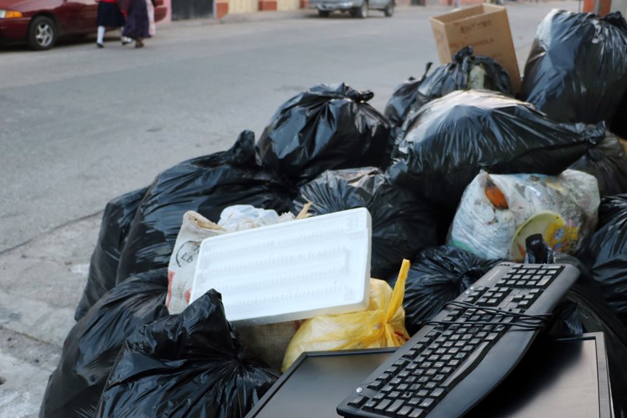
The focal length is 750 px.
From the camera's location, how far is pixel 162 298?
2160 mm

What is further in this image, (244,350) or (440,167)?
(440,167)

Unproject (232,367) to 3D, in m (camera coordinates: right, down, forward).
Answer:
(-0.18, 0.35, 1.69)

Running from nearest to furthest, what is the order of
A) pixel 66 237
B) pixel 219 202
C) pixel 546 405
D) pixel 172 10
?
pixel 546 405 < pixel 219 202 < pixel 66 237 < pixel 172 10

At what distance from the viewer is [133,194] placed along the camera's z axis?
311cm

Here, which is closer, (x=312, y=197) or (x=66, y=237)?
(x=312, y=197)

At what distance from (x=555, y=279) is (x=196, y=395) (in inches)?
31.3

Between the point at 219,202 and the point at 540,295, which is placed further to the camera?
the point at 219,202

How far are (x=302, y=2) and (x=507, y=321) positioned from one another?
26318 mm

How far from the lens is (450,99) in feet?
9.13

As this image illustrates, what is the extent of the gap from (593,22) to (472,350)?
2580 millimetres

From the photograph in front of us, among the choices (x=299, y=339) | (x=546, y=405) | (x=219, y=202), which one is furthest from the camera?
(x=219, y=202)

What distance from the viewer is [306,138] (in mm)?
3071

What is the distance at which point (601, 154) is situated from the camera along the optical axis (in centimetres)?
294

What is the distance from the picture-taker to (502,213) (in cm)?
231

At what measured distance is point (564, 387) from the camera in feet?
3.98

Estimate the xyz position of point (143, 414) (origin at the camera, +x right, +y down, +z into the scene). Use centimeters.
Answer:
(-36, 44, 162)

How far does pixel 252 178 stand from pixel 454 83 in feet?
3.89

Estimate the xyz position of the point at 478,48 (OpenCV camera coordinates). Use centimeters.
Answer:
(89, -86, 401)

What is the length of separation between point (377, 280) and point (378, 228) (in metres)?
0.58

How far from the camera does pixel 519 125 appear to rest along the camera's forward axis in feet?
8.02

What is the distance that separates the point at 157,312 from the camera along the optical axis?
209 centimetres

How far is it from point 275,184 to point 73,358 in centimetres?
112
